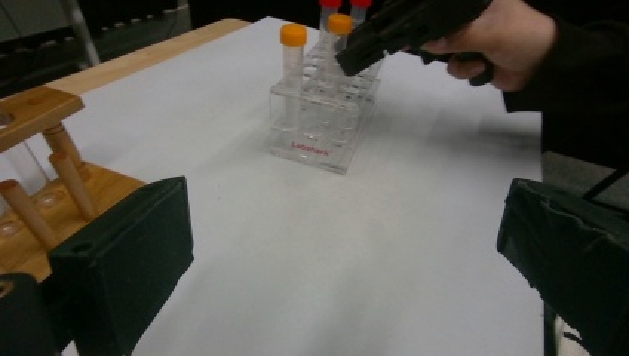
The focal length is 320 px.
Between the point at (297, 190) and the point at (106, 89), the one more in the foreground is the point at (297, 190).
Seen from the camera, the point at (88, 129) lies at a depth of 33.1 cm.
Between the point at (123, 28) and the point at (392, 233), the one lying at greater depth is the point at (123, 28).
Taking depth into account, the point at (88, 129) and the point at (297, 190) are 23.1 cm apart.
